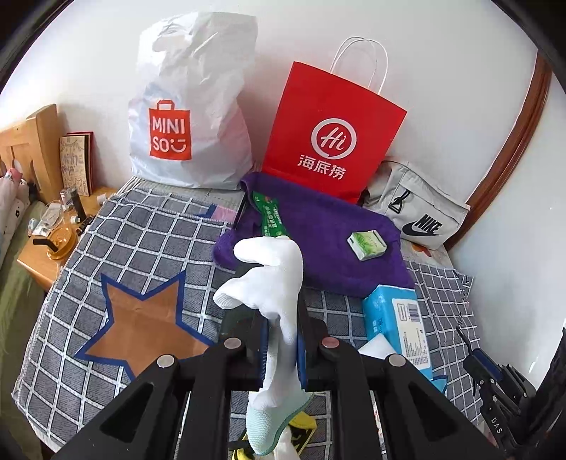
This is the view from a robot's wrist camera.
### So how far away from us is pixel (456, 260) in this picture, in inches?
I'd say 24.5 inches.

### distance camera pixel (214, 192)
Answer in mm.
That's 401 millimetres.

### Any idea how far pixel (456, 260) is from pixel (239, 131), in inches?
They're about 32.7 inches apart.

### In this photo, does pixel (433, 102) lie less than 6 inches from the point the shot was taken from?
nope

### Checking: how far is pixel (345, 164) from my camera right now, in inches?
I'd estimate 15.6 inches.

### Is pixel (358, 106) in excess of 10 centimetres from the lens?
yep

